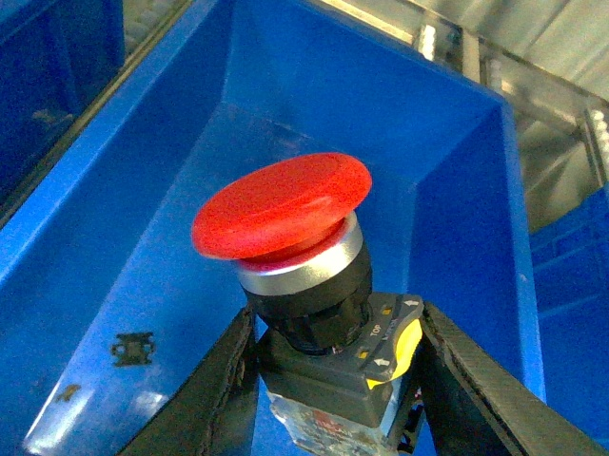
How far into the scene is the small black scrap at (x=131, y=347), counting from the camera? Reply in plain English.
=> Maybe 0.338m.
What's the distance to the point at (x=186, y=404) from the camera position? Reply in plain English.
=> 0.066m.
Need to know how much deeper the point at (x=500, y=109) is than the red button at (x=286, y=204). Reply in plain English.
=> The gap is 0.388m.
